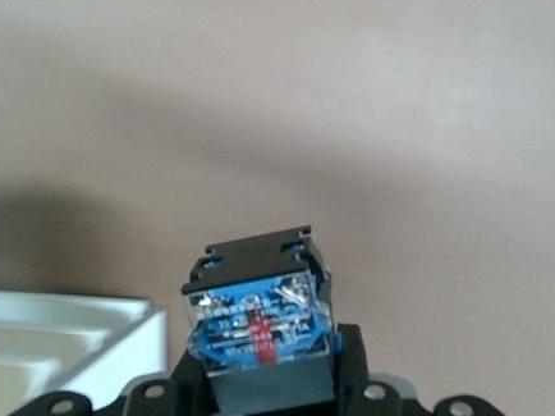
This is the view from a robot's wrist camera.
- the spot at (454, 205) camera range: 43.2 centimetres
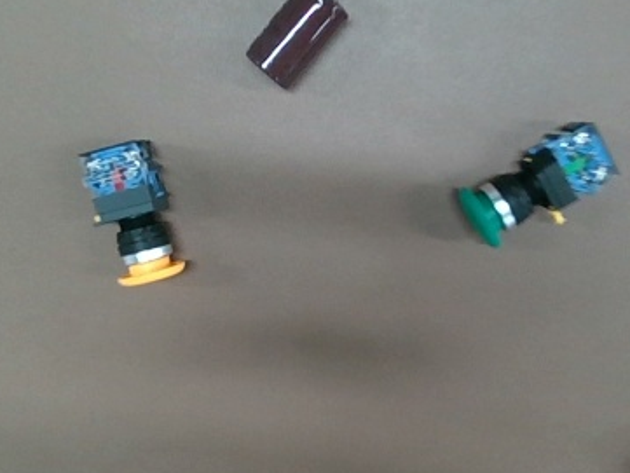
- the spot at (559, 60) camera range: 37.2 centimetres
